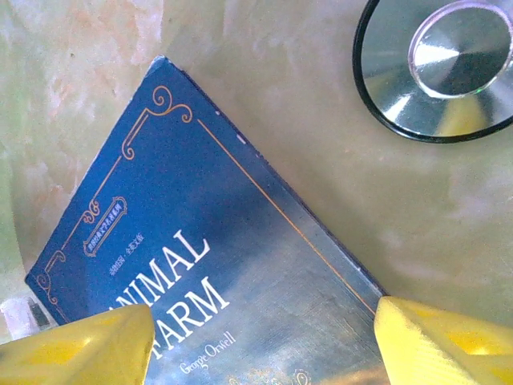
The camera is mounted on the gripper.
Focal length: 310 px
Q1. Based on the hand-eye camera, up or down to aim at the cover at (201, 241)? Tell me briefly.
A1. Nudge it up.

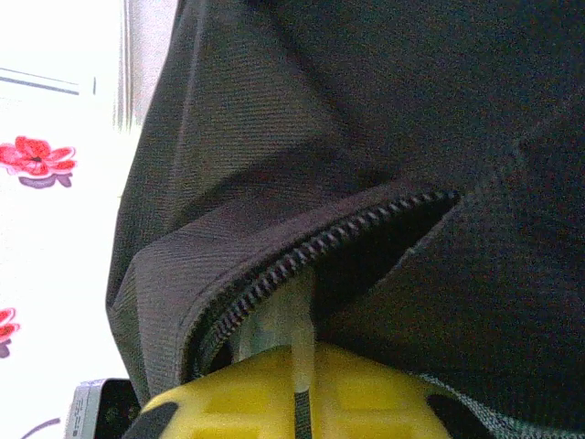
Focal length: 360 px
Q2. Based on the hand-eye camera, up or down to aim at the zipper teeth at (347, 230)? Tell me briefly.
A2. Nudge it up.

